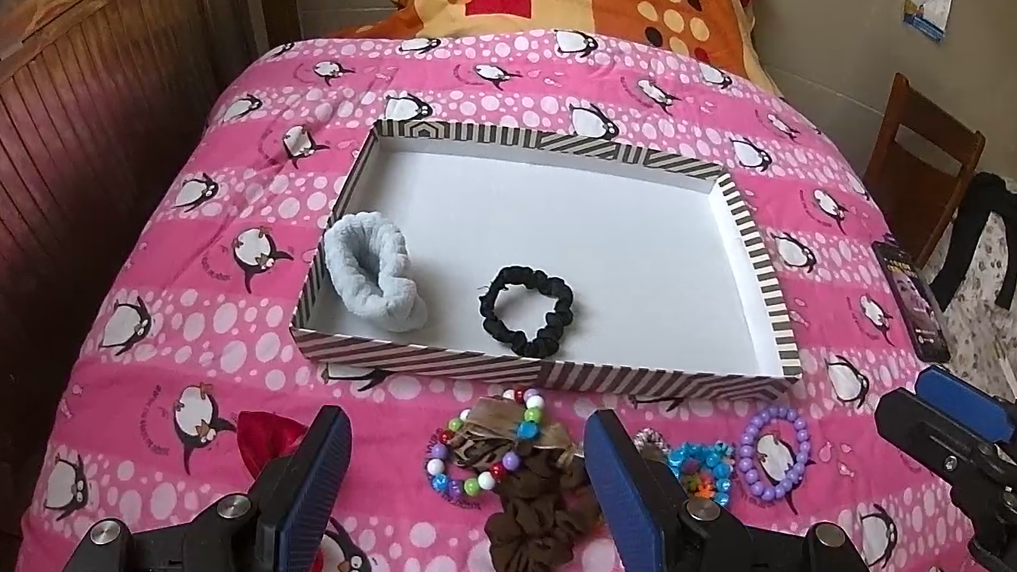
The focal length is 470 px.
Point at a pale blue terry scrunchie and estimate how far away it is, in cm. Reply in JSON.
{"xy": [364, 247], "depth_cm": 29.3}
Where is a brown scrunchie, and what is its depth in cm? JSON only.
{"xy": [548, 503], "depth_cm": 22.4}
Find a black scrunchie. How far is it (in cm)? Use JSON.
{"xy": [545, 342], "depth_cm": 28.7}
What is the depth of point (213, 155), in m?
0.396
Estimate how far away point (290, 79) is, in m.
0.470
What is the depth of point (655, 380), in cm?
25.8
